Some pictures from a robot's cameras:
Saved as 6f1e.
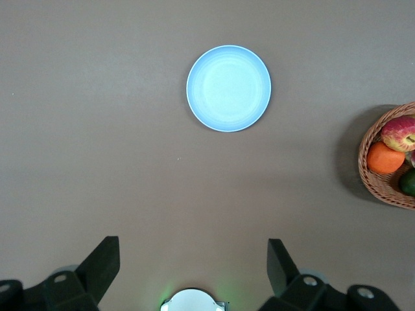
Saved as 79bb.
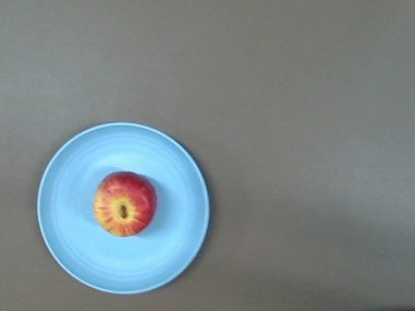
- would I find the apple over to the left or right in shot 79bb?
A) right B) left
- B
